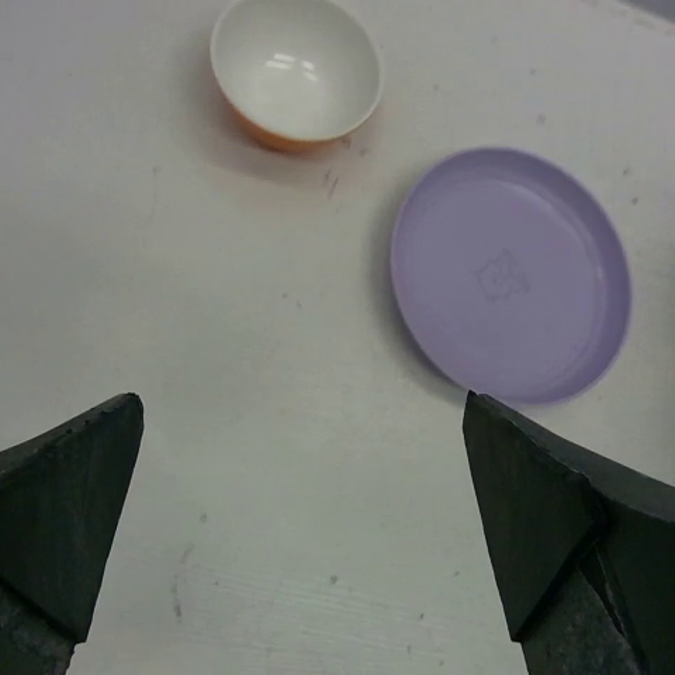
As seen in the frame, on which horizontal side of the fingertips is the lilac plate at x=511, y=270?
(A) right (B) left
(A) right

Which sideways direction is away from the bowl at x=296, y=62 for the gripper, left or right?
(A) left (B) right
(B) right

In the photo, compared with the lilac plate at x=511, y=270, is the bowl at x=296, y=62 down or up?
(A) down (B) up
(B) up

